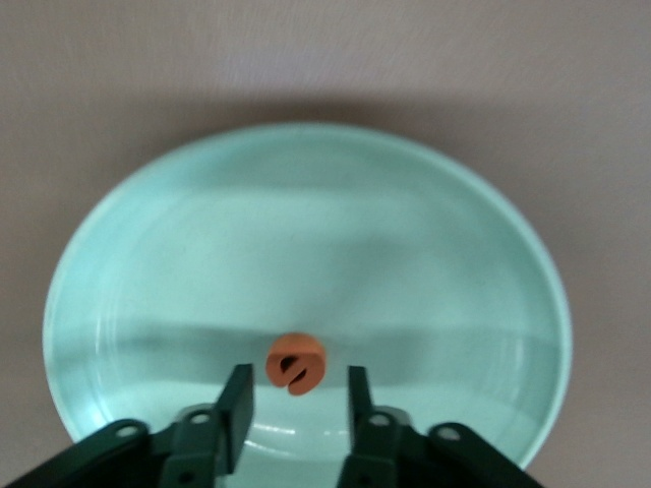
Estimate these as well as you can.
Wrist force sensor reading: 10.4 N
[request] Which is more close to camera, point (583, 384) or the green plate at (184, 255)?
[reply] The green plate at (184, 255)
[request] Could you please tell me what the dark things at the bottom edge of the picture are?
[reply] They are the black fingers of a gripper.
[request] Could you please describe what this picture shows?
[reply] A pale green, rounded dish sits on a brownish surface with a small orange curled object in it, and two black gripper fingers reach in from the bottom edge.
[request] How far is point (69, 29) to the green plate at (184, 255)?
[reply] 0.09 meters
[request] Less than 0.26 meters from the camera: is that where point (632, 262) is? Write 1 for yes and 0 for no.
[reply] 1
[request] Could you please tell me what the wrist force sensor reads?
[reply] The wrist force sensor reads 10.4 N.
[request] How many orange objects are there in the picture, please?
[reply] There is one orange object.
